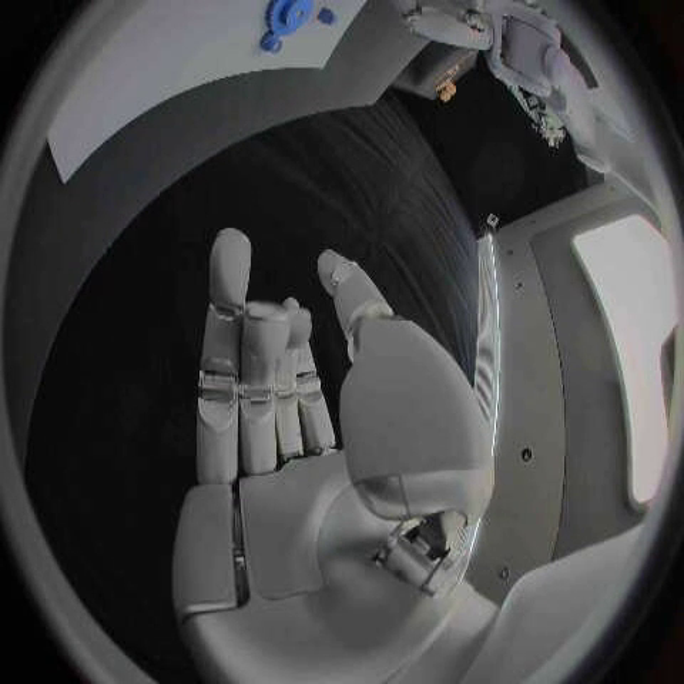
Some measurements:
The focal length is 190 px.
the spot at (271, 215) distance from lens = 60.7 centimetres
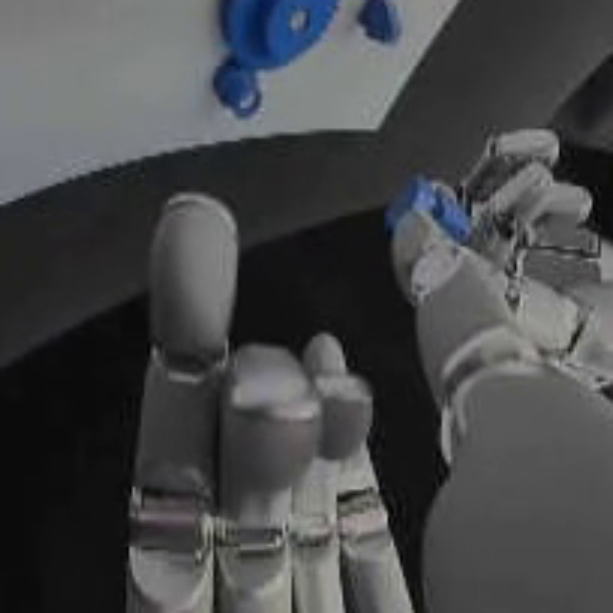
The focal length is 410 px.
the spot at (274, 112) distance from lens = 24.8 centimetres
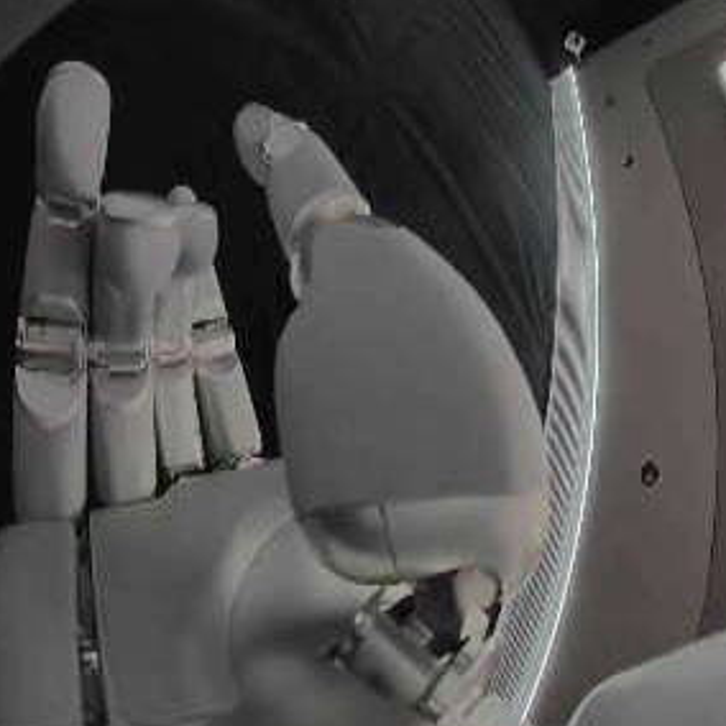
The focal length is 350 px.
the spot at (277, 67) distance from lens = 63.2 centimetres
